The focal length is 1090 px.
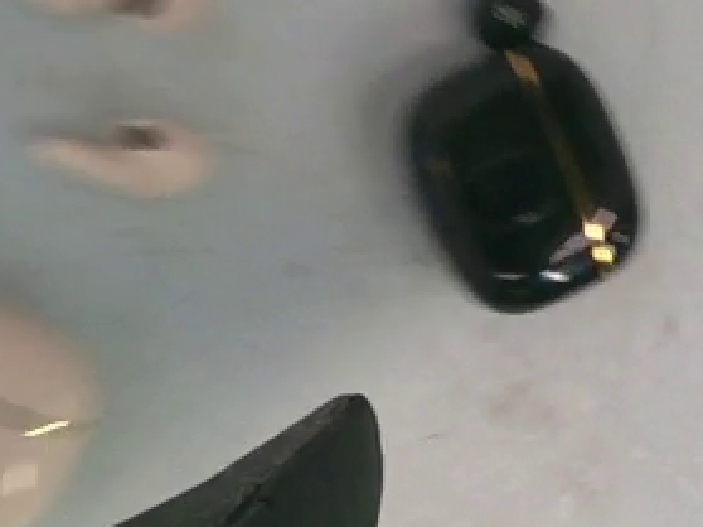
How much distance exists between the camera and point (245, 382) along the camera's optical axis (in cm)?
24.2

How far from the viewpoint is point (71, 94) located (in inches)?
9.40

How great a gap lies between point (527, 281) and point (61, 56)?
10.3cm

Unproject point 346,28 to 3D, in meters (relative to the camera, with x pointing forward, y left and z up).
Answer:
(0.240, 0.000, 0.050)

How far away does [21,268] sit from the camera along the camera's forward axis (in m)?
0.240

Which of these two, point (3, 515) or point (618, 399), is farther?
point (618, 399)

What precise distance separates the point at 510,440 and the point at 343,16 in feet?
0.326

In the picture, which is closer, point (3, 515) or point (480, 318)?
point (3, 515)

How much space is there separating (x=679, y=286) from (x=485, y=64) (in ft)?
0.223

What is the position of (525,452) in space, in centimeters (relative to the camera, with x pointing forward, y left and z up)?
(24.5, -3.9, -4.3)

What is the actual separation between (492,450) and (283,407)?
0.153 feet

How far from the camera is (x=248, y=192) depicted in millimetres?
241

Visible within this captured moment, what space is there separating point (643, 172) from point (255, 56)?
88mm

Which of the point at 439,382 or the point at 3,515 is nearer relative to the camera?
the point at 3,515

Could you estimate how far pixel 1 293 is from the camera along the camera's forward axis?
0.788ft

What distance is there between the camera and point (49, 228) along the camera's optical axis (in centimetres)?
24.0

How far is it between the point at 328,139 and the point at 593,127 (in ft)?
0.186

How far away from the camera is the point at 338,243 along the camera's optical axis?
0.242m

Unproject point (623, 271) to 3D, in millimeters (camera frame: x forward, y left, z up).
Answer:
(245, -62, -2)

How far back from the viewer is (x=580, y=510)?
0.246m

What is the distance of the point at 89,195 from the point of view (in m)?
0.240
